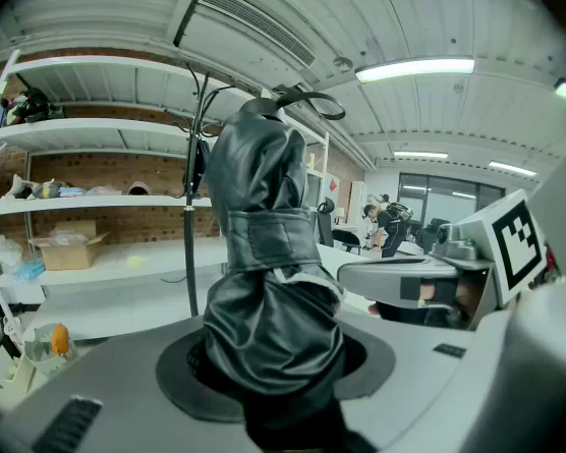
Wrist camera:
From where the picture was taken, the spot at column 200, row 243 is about 1.3 metres away.
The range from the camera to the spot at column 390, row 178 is 4.4 metres.
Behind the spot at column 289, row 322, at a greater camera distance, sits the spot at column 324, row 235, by 1.5 metres.
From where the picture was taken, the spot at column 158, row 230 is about 1.2 metres away.
